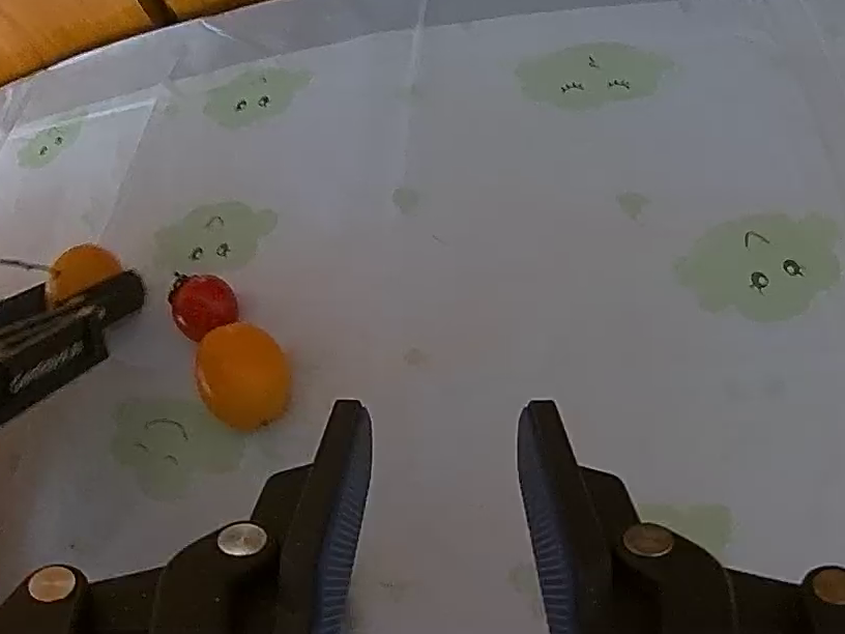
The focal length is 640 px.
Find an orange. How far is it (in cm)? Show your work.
Pixel: (240, 369)
Edges: (218, 327), (266, 423)
Span in pixels = √((266 - 218)² + (423 - 327)²) = 107 px
Physical span ≈ 3.8 cm
Depth = focal length · physical span / span in pixels = 640 · 3.8 / 107 = 22.7 cm
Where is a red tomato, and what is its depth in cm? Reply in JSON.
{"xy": [200, 299], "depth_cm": 24.0}
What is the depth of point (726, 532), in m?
0.166
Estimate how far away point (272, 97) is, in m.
0.324
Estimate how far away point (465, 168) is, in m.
0.266
